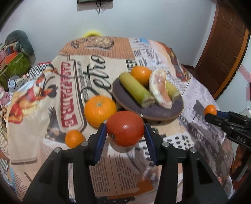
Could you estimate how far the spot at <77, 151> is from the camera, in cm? 6.4
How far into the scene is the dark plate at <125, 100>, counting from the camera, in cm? 21.3
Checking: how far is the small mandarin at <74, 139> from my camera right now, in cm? 13.6
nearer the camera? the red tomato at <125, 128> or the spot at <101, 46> red tomato at <125, 128>
